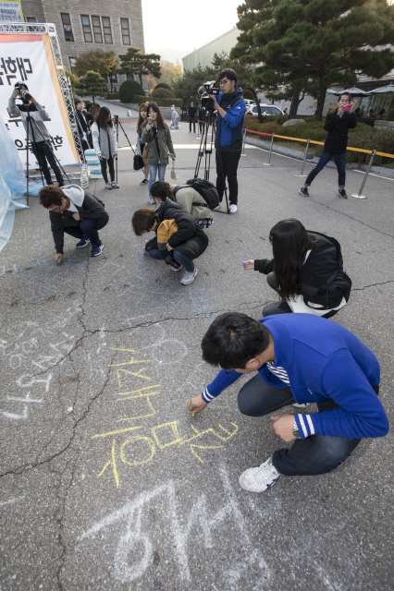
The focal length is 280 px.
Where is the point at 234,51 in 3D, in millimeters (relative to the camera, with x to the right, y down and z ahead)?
(2114, -13809, 16047)

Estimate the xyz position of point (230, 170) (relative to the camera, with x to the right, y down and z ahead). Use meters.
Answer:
(0.54, -2.02, 4.58)

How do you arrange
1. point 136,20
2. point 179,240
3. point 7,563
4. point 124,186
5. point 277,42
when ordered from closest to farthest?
point 7,563, point 179,240, point 124,186, point 277,42, point 136,20

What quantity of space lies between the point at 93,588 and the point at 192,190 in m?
3.46

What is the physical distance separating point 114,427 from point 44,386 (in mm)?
679

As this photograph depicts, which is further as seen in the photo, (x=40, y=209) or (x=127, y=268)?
(x=40, y=209)

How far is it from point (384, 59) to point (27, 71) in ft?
43.1

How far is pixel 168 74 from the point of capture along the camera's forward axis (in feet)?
258

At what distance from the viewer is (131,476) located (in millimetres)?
1617

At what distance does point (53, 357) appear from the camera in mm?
2352

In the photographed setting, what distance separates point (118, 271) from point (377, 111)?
29.6 metres

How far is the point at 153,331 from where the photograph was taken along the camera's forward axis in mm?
2617

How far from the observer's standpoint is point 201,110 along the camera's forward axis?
5.75 meters

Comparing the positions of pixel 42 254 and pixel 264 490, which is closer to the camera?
pixel 264 490

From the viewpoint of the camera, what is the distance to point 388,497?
1548 mm

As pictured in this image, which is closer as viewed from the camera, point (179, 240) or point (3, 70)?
point (179, 240)

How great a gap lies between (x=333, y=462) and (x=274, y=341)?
0.69m

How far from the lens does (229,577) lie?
1292mm

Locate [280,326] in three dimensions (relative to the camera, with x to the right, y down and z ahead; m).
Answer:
(0.39, 0.14, 1.33)

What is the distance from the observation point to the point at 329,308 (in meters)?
2.07

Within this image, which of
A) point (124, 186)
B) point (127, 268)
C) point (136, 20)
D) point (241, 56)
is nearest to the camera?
point (127, 268)

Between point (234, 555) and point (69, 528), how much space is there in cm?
82

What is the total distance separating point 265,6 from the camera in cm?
1570
